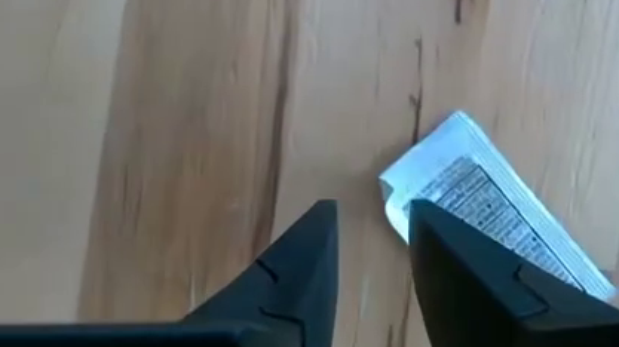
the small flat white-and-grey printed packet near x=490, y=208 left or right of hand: Right
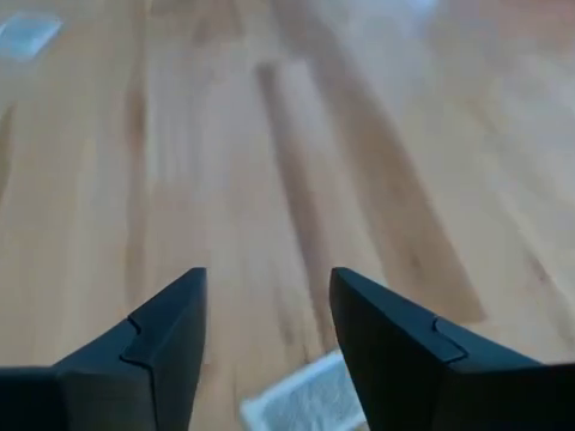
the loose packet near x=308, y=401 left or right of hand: Right
